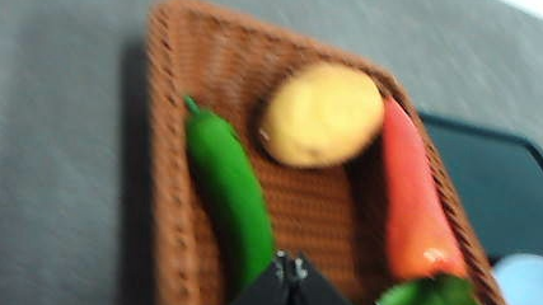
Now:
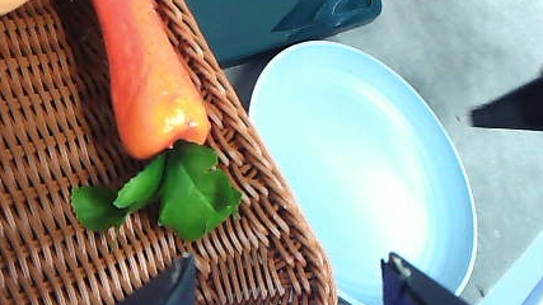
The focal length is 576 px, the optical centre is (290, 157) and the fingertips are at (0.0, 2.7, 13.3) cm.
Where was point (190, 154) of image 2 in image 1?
[445, 286]
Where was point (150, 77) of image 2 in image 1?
[424, 219]
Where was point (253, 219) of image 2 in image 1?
out of view
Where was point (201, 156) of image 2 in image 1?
[455, 288]
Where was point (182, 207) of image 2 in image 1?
out of view
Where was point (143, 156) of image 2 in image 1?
[406, 277]
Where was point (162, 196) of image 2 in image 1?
out of view
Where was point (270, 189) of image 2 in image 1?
out of view
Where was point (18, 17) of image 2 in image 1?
[326, 175]
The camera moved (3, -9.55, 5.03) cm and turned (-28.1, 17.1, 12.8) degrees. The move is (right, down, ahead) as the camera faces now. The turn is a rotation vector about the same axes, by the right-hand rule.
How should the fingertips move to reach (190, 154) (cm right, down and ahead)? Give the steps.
Same point in image 1: (445, 286)
Lens distortion: small
With the camera's turn undone = (445, 286) rotated by (28.1, -17.1, -12.8) degrees = (261, -20)
Disparity in y = -20 - 154 = -174 px
Pixels from centre = -20 - 157 = -177 px
Depth = (focal length · move down - pixels from centre · move ahead) / disparity = (576 · (-9.55) - (-177) · 5.03) / (-174) = (-5500.8 - (-890.31)) / (-174) = -4610.49 / (-174) = 26.5 cm
Right of the camera = (x - centre x) · depth / focal length = (190 - 290) · 26.5 / 576 = -4.6 cm
Down from the camera = (y - centre y) · depth / focal length = (154 - 157) · 26.5 / 576 = -0.1 cm
Offset = (right, down, depth) - fingertips = (-4.6, -0.1, 26.5) - (0.0, 2.7, 13.3) = (-4.6, -2.8, 13.2) cm
Between the fingers? no
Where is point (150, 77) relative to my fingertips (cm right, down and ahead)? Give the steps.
Same point in image 1: (424, 219)
Lens distortion: small
With the camera's turn undone = (424, 219) rotated by (28.1, -17.1, -12.8) degrees = (228, -87)
Disparity in y = -87 - 77 = -164 px
Pixels from centre = -87 - 157 = -244 px
Depth = (focal length · move down - pixels from centre · move ahead) / disparity = (576 · (-9.55) - (-244) · 5.03) / (-164) = (-5500.8 - (-1227.32)) / (-164) = -4273.48 / (-164) = 26.1 cm
Right of the camera = (x - centre x) · depth / focal length = (150 - 290) · 26.1 / 576 = -6.3 cm
Down from the camera = (y - centre y) · depth / focal length = (77 - 157) · 26.1 / 576 = -3.6 cm
Offset = (right, down, depth) - fingertips = (-6.3, -3.6, 26.1) - (0.0, 2.7, 13.3) = (-6.3, -6.3, 12.8) cm
Between the fingers? no
